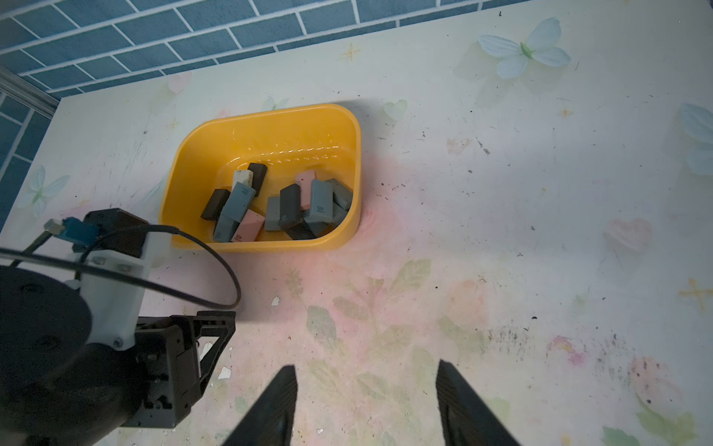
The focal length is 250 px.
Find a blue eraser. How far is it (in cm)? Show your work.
Position in the image: (273, 200)
Edges: (271, 196), (273, 231)
Apparent span = √((273 − 271)² + (231 − 196)²) = 35 px
Physical span ≈ 4.5 cm
Distance = focal length × physical span ÷ apparent span = 250 × 4.5 ÷ 35 = 32.1 cm
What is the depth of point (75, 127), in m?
0.511
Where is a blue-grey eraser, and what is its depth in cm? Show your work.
Position in the image: (236, 206)
Edges: (229, 218), (246, 186)
Apparent span = √((246 − 229)² + (218 − 186)²) = 36 px
Physical span ≈ 4.5 cm
Distance = focal length × physical span ÷ apparent span = 250 × 4.5 ÷ 36 = 31.2 cm
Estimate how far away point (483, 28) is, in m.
0.374
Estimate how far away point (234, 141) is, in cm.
35.8
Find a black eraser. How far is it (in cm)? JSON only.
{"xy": [211, 212], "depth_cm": 34.5}
